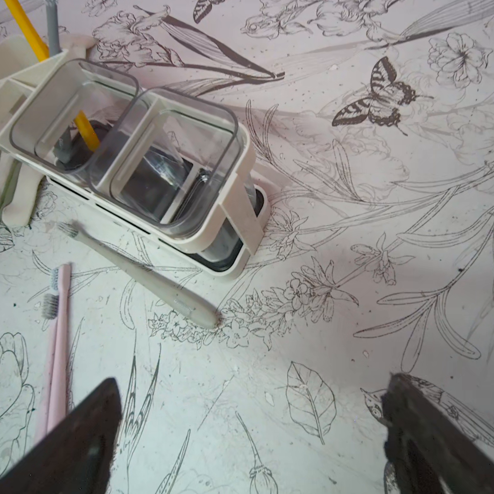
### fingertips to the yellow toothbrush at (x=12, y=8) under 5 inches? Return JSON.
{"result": false}

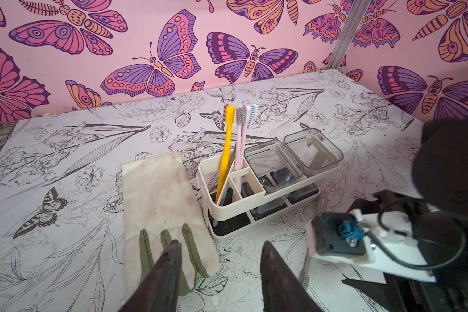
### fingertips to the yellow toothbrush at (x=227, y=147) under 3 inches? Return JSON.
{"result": false}

